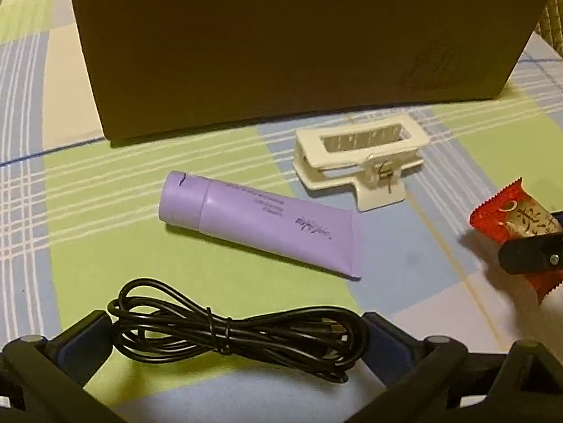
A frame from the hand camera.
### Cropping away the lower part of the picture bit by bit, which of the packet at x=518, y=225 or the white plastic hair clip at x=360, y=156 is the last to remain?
the white plastic hair clip

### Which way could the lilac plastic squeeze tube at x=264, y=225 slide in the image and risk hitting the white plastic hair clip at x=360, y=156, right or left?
right

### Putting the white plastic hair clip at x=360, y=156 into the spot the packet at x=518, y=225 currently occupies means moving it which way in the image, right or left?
right

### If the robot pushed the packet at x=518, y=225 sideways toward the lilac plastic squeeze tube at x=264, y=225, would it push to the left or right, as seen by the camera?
left

